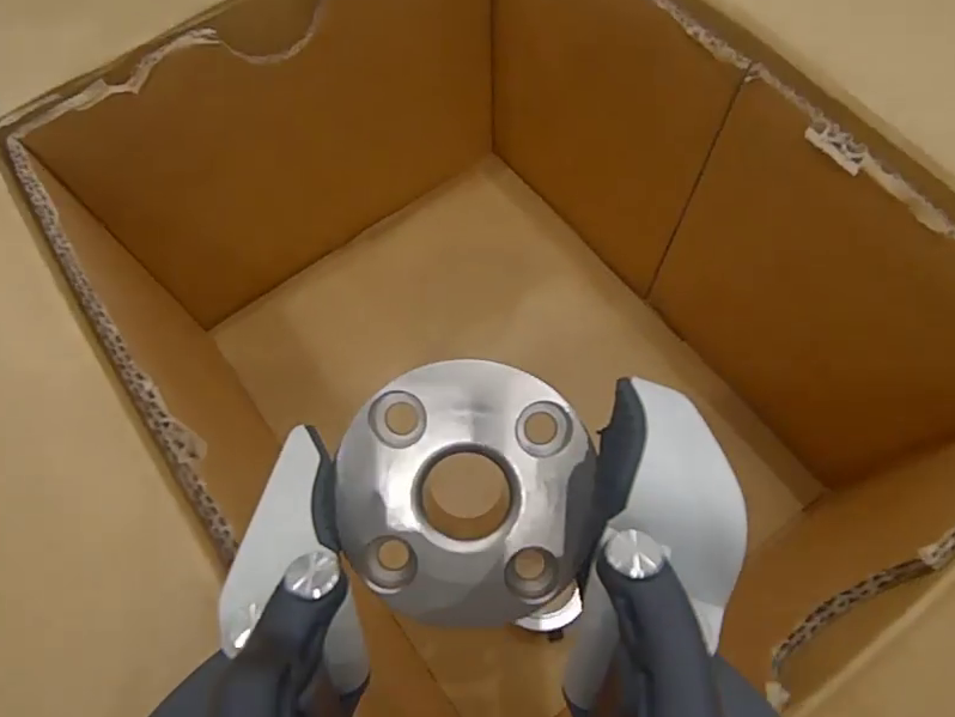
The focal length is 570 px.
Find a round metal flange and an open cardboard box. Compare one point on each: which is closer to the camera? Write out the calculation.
Round metal flange: pixel (407, 530), depth ≈ 11.3 cm
Open cardboard box: pixel (576, 158), depth ≈ 30.7 cm
Compare the depths: 11.3 < 30.7
Answer: round metal flange
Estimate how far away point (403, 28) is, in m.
0.25
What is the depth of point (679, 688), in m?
0.07
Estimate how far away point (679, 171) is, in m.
0.25
